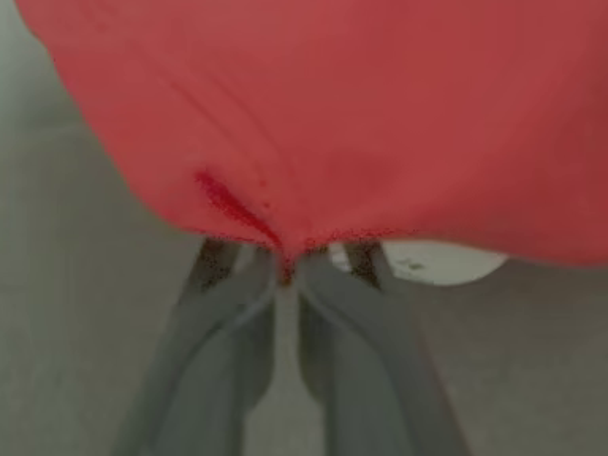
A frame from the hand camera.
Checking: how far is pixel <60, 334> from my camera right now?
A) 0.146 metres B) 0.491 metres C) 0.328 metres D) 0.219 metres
D
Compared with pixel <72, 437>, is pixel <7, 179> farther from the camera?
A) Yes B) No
A
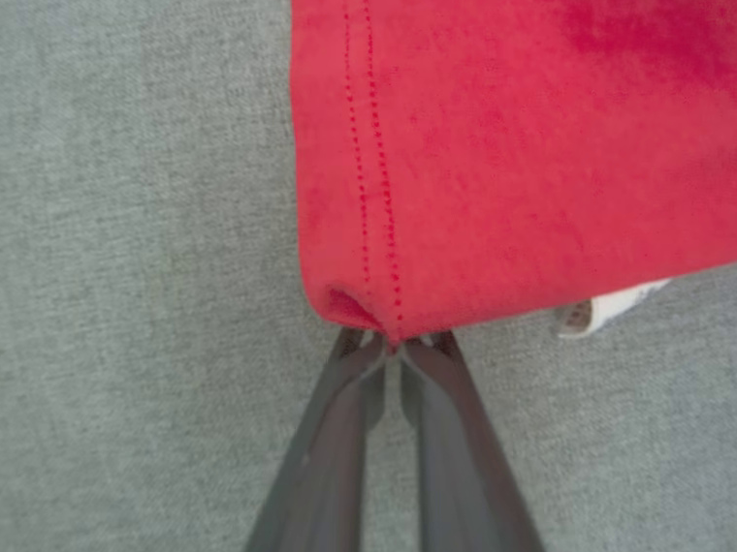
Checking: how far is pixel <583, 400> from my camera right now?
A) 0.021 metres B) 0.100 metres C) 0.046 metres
B
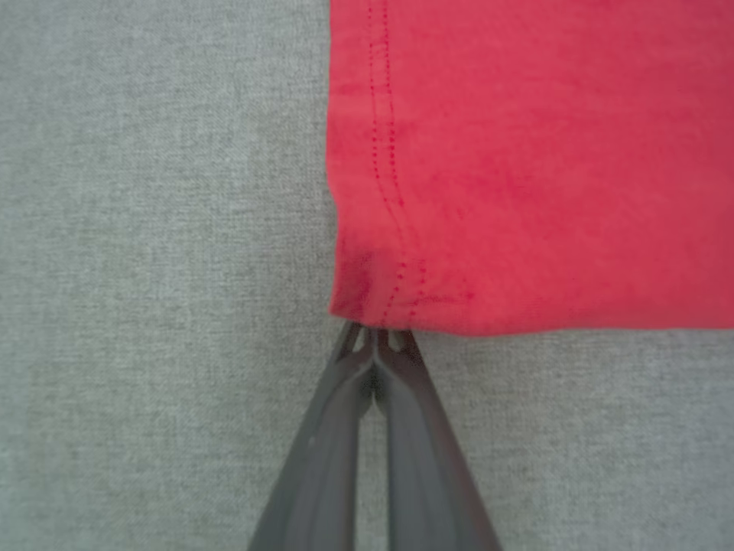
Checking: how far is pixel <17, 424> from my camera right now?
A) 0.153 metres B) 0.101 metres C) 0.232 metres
B
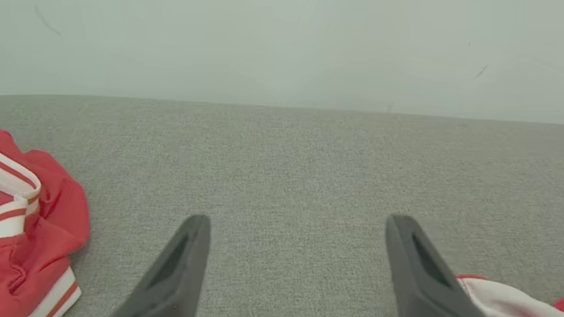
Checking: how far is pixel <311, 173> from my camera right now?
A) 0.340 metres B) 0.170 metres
A
